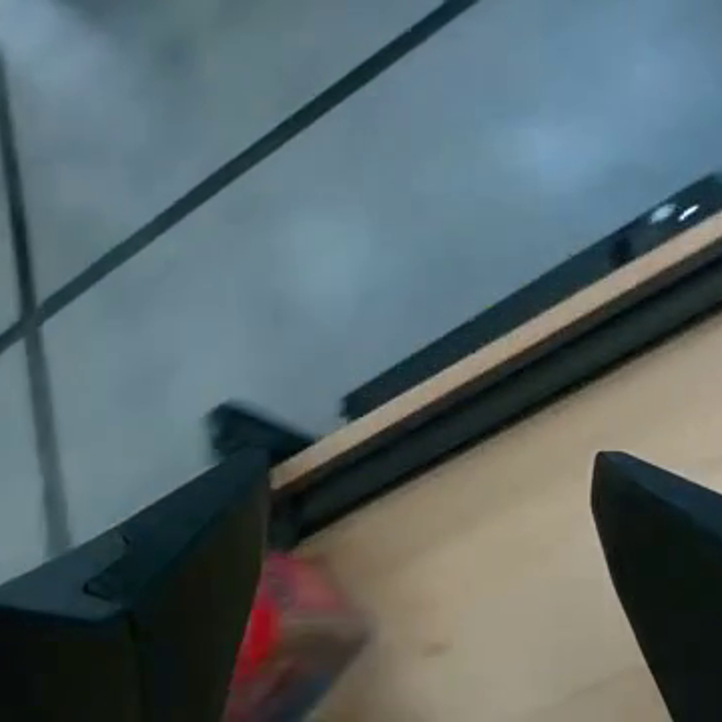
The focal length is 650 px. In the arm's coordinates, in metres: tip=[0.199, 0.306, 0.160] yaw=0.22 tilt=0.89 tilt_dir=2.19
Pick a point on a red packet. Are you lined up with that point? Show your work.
Red packet: pixel (289, 626)
Going straight down, the gripper lands at: (570, 591)
Offset right in the image ~ -0.083 m
Offset up in the image ~ -0.014 m
Image right, in the arm's axes = (cos(yaw), sin(yaw)) = (cos(0.22), sin(0.22)) = (0.976, 0.218)
Image up, in the arm's axes = (-sin(yaw), cos(yaw)) = (-0.218, 0.976)
Move = offset right * image right + offset up * image up = -0.083 * (0.976, 0.218) + (-0.014) * (-0.218, 0.976) = (-0.078, -0.032) m
New position = tip + move = (0.199, 0.306) + (-0.078, -0.032) = (0.121, 0.274) m
Length of the move = sqrt((-0.078)**2 + (-0.032)**2) = 0.084 m
Lined up (within 0.02 m)? 0.084 >= 0.02, so no
